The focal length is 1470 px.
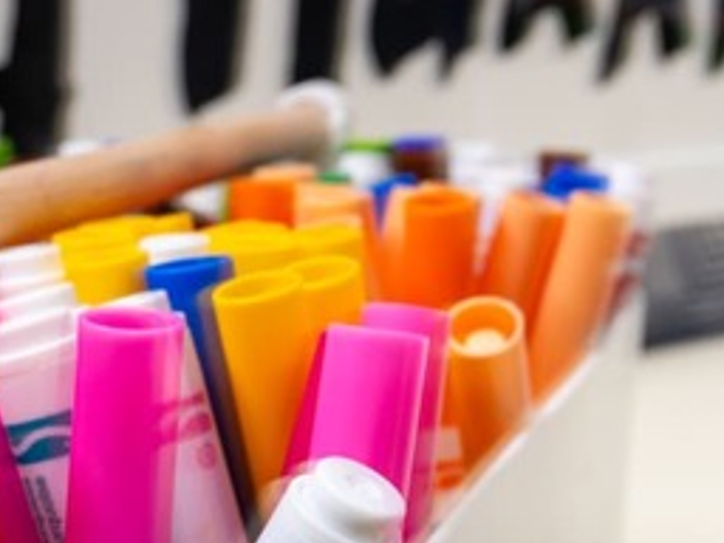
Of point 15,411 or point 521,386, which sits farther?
point 521,386

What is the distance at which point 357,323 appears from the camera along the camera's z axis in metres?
0.27

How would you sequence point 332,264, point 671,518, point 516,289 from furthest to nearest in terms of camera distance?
point 671,518 → point 516,289 → point 332,264

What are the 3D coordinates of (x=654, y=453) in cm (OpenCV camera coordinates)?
(12, 7, 59)

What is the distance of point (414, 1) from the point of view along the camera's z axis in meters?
0.60

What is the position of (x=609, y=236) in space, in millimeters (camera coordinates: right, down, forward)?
(56, -8, 331)

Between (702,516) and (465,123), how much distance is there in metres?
0.20

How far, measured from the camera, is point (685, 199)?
0.69m

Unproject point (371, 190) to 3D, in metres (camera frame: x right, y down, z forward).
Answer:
(0.00, -0.02, 0.37)

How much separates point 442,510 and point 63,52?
300mm

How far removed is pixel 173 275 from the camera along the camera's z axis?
259 mm

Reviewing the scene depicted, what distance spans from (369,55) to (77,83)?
0.13 metres

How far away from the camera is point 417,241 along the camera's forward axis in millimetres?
322

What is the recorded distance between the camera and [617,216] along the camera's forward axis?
33 centimetres

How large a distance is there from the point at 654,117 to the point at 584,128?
45 millimetres

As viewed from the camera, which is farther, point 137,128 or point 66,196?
point 137,128

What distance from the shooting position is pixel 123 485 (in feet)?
0.74

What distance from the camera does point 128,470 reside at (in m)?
0.22

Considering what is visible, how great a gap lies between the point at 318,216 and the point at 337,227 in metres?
0.03

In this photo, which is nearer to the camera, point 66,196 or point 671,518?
point 66,196

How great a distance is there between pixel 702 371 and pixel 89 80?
33 centimetres

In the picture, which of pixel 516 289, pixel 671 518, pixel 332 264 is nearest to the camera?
pixel 332 264

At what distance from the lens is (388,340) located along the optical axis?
23cm
